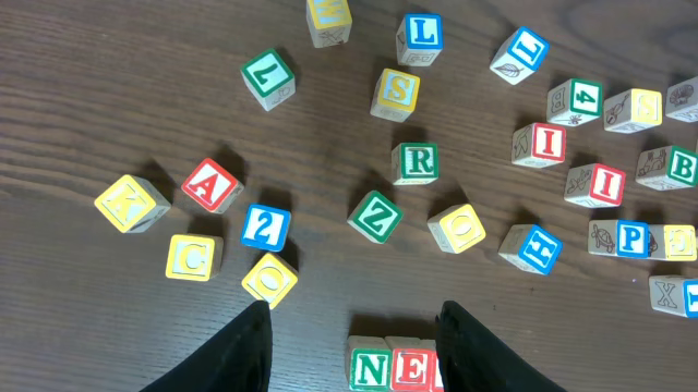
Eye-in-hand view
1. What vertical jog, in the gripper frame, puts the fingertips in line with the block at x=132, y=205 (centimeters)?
down by 4.0 cm
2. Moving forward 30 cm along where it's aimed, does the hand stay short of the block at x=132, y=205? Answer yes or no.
no
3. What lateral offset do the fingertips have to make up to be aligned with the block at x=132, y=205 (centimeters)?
left by 15.0 cm
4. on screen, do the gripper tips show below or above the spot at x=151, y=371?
above
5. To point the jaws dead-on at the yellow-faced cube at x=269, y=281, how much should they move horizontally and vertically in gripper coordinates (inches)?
left by 2.3 in and down by 3.6 in
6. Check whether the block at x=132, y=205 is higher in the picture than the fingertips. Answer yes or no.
yes
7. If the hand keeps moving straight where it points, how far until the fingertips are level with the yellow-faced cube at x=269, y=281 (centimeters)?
12.8 cm
